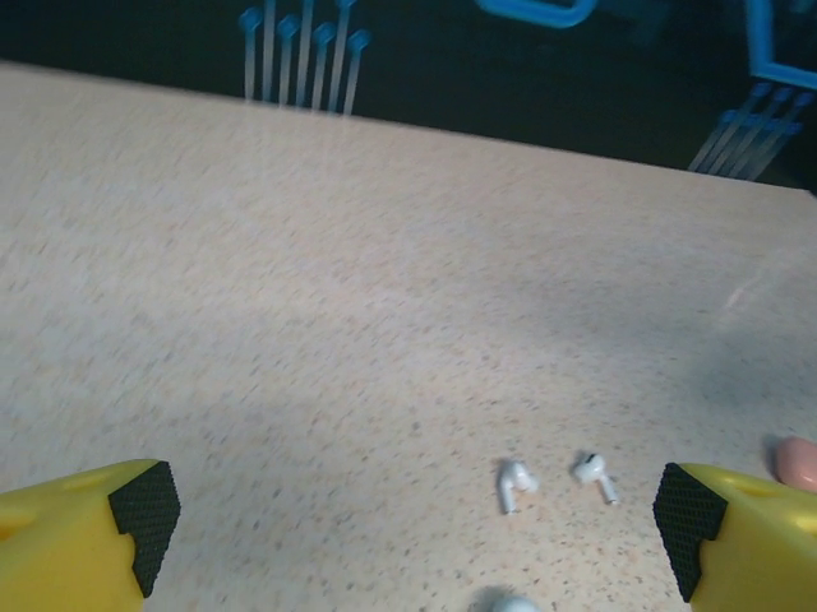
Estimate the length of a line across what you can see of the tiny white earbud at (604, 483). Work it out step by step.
Actual size ≈ 3.0 cm
Endpoints: (583, 462), (617, 495)
Size in pixels = sqrt((617 - 583)^2 + (495 - 462)^2) = 47 px
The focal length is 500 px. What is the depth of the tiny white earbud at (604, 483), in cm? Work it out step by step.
Depth = focal length * actual size / size in pixels = 500 * 3.0 / 47 = 31.9 cm
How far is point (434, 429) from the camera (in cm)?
32.4
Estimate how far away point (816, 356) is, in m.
0.476
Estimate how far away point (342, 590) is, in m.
0.247
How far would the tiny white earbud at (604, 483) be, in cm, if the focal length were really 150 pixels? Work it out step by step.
Depth = focal length * actual size / size in pixels = 150 * 3.0 / 47 = 9.6 cm
